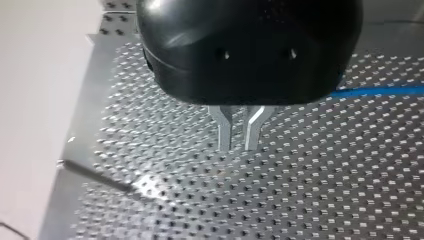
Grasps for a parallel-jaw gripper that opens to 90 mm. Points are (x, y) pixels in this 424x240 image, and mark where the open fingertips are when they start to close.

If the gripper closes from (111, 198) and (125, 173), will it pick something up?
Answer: Yes

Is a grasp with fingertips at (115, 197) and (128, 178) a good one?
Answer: Yes

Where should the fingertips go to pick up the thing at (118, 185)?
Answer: [[111, 195], [122, 175]]

